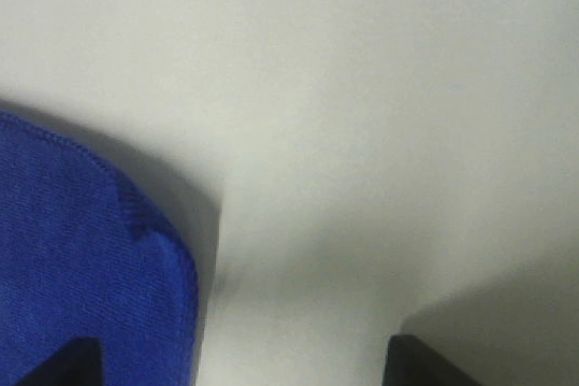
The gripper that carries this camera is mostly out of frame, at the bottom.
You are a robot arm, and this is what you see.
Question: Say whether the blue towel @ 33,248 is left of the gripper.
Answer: yes

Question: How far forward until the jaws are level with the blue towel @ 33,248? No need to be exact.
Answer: Close to 6 centimetres.

